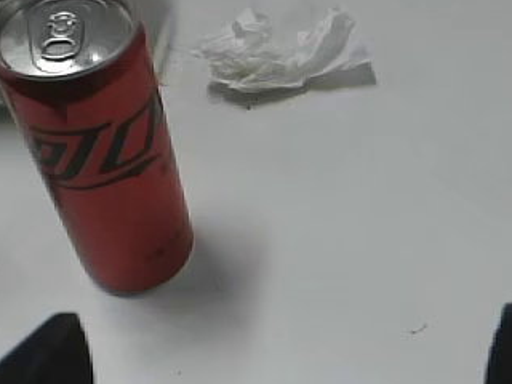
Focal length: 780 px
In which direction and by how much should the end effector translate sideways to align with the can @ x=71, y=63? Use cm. 7.5 centimetres to the left to line up with the can @ x=71, y=63.
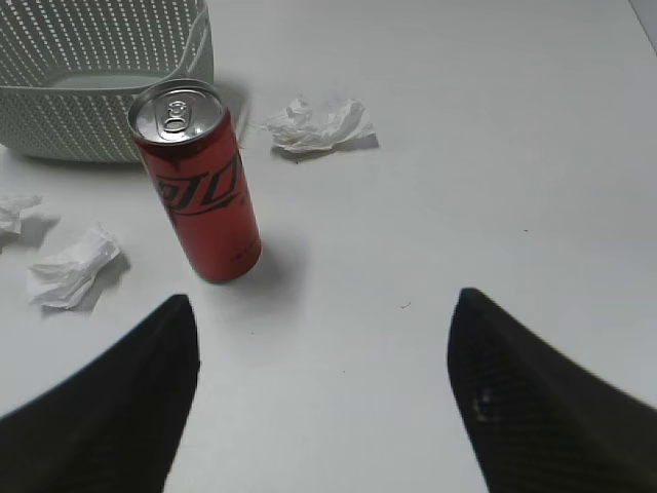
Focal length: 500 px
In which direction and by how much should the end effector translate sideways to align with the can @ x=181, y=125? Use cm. 7.7 centimetres to the left to line up with the can @ x=181, y=125.
